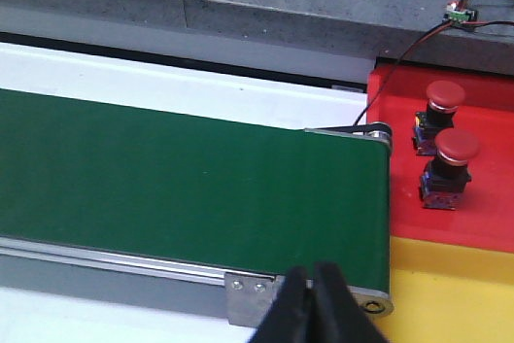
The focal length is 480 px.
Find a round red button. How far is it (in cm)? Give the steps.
Position in the image: (457, 144)
Edges: (436, 146), (479, 146)
Size in pixels = 479 − 436 = 43 px
Actual size ≈ 3.6 cm
Depth = focal length × actual size ÷ size in pixels = 480 × 3.6 ÷ 43 = 40.2 cm
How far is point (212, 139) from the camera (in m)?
0.405
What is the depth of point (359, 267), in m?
0.329
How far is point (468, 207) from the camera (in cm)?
46.5
